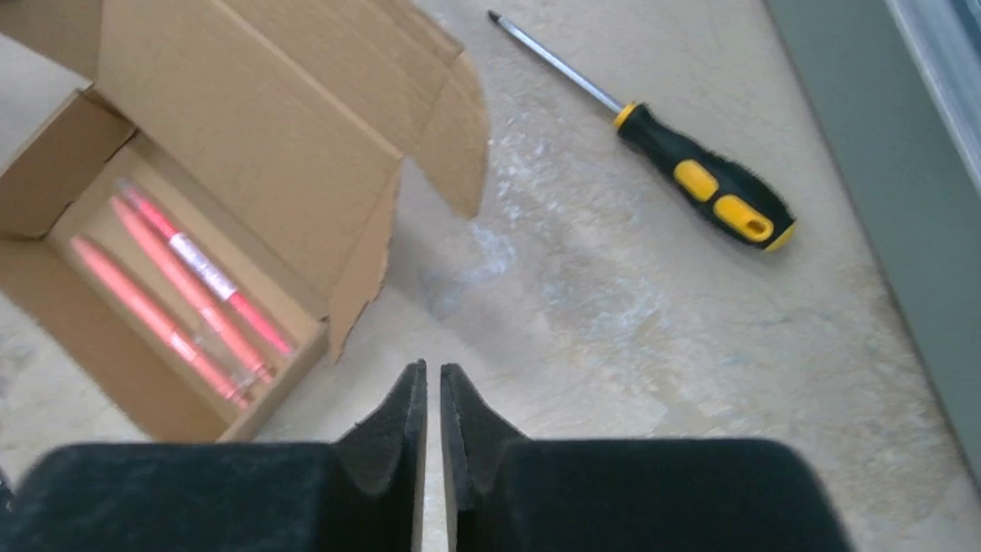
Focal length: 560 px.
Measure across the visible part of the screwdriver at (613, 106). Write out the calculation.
Physical span ~ 20.1 cm
Opposite edges: (490, 10), (787, 241)
Span in the image = sqrt((787 - 490)**2 + (241 - 10)**2) = 376 px
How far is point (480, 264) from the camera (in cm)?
30.8
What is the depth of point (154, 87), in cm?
26.4
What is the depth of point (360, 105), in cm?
21.6
